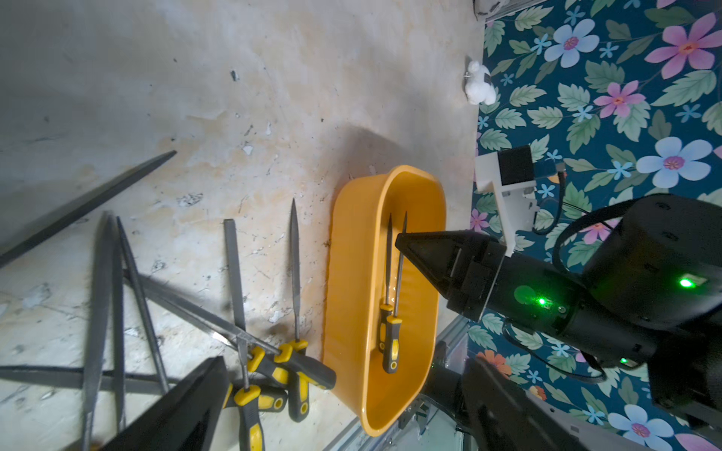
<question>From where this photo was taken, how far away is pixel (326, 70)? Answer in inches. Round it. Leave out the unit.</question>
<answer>10</answer>
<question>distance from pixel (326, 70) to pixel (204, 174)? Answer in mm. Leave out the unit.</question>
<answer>151</answer>
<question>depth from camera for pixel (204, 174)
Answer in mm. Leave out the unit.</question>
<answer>168</answer>
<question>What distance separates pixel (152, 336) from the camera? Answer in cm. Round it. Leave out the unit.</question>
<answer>15</answer>
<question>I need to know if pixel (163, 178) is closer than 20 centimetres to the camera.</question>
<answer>Yes</answer>
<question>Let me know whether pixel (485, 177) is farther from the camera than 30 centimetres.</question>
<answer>No</answer>
